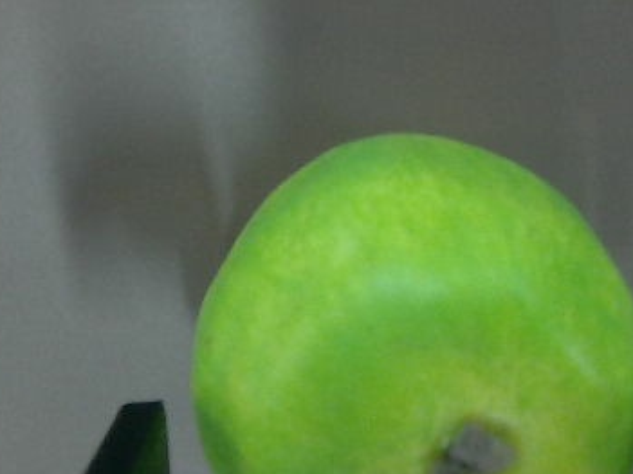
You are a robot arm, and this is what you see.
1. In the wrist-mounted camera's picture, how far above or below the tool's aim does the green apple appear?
Up by 0.026 metres
